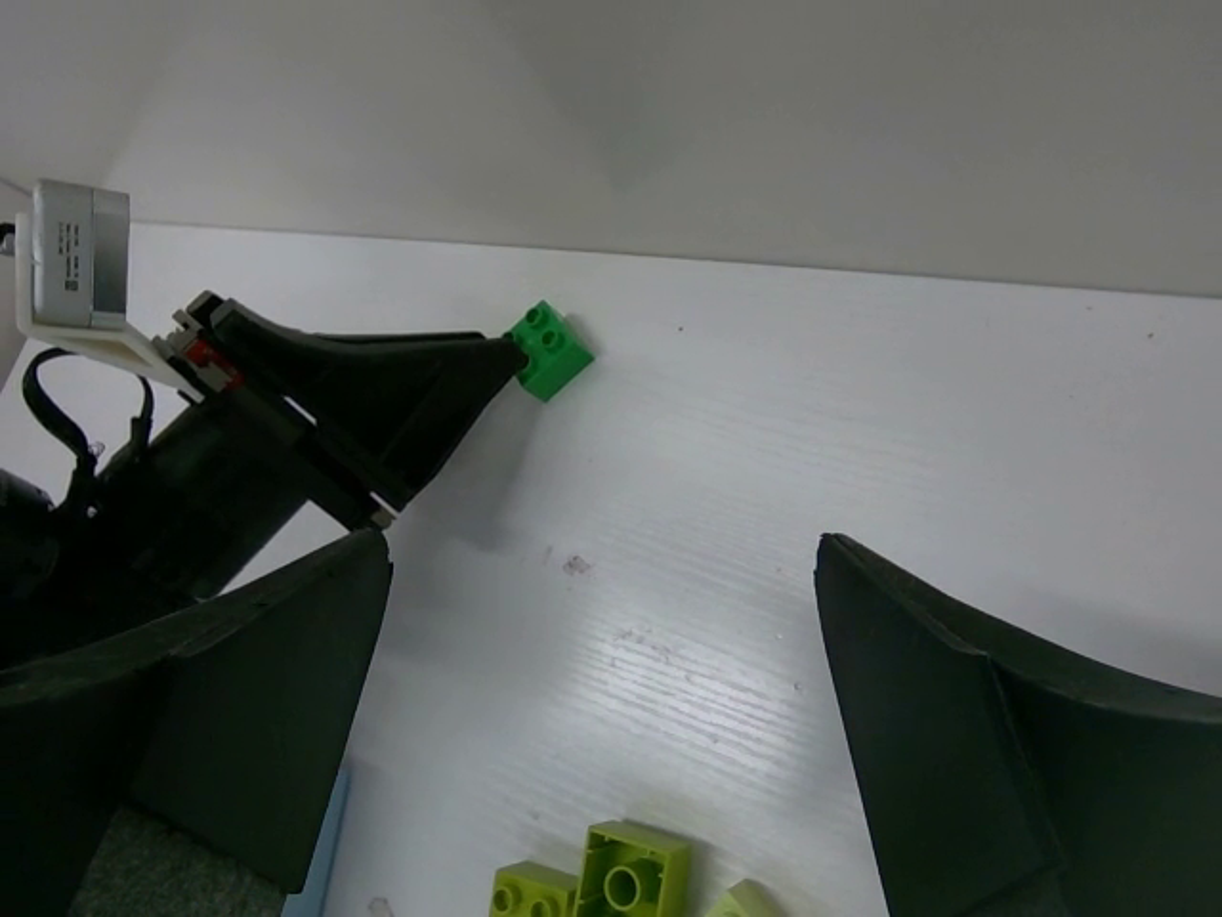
Ignoring horizontal offset, is the green lego at <558, 354> down or up from the yellow-green lego at <527, 889> in the frame?
Answer: up
Does the green lego at <558, 354> span less than 2 centimetres in width?
Answer: no
